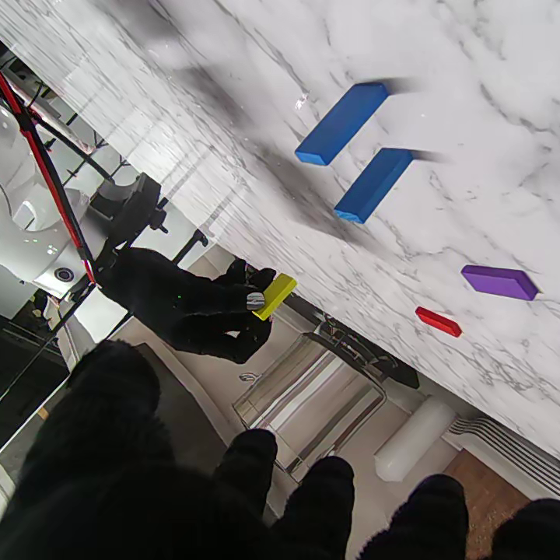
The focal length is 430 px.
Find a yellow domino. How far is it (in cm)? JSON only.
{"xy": [277, 288], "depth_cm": 35.9}
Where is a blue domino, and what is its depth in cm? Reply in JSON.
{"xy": [363, 98], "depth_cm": 18.7}
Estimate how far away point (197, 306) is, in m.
0.330
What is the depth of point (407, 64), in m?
0.165
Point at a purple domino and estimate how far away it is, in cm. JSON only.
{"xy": [491, 281], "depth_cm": 25.3}
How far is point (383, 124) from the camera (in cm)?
20.8
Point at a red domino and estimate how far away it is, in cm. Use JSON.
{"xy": [442, 323], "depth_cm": 39.2}
